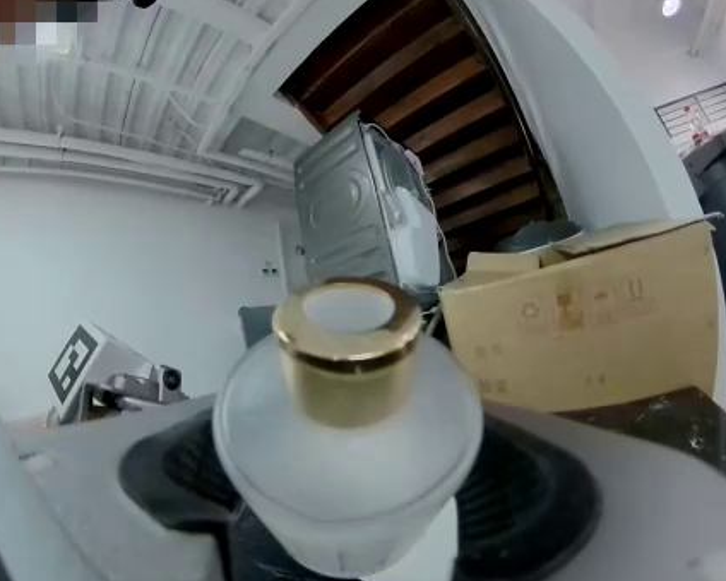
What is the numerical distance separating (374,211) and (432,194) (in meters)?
1.503

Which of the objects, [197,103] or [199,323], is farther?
[199,323]

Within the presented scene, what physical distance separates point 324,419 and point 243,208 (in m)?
3.049

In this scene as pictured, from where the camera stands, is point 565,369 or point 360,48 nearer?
point 565,369

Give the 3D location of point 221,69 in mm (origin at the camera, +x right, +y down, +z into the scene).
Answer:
(-994, -1553, 1297)

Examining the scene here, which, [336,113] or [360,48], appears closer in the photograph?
[360,48]

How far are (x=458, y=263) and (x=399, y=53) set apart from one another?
195.7 centimetres

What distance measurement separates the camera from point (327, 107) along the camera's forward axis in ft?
5.586

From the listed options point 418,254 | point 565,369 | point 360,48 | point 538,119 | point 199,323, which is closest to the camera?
point 565,369

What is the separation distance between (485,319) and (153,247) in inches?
100.71

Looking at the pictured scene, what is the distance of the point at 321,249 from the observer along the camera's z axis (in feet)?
3.847

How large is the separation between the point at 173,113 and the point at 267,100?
0.876 meters

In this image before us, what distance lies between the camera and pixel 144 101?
1.286 metres

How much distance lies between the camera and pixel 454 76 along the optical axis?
1332 mm

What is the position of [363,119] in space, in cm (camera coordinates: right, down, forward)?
(1.1, -79.8, 105.6)

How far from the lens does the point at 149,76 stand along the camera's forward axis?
1.080m

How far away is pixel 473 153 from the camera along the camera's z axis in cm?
176.5

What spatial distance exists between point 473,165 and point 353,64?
119.6cm

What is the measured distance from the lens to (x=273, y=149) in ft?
7.107

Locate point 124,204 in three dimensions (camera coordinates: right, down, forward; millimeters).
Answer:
(-2148, -732, 1711)

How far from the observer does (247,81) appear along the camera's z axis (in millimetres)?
1269

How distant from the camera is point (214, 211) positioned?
2.377 meters

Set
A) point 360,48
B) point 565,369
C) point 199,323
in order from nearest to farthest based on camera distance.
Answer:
point 565,369 → point 360,48 → point 199,323
